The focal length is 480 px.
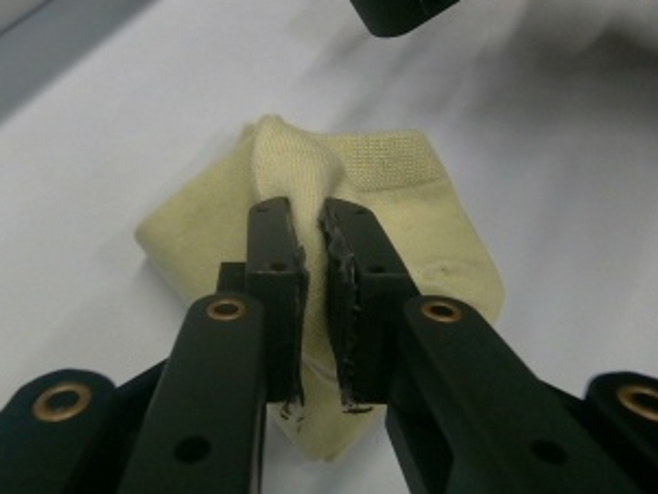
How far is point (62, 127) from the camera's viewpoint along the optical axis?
0.155 meters

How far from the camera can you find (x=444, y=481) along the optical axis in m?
0.067

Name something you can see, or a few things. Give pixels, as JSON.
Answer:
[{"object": "pale yellow sock", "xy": [379, 208]}]

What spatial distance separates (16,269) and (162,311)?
4.6cm

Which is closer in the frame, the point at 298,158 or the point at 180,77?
the point at 298,158

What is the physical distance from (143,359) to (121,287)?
2.3 centimetres

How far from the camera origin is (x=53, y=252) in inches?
5.42

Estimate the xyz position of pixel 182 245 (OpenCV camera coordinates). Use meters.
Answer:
(-0.040, 0.000, 0.126)

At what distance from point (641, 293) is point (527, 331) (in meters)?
0.052

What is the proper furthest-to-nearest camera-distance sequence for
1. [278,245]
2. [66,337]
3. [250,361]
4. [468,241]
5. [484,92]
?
1. [484,92]
2. [468,241]
3. [66,337]
4. [278,245]
5. [250,361]

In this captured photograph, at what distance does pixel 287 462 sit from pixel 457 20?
202mm

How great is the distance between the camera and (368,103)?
0.191 m

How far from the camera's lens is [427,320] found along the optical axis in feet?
0.245

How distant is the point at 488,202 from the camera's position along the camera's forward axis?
0.187 metres

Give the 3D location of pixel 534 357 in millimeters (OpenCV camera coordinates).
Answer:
(67, 37, 165)

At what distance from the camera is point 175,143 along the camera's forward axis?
0.535 ft

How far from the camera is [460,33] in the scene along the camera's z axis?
22.2cm
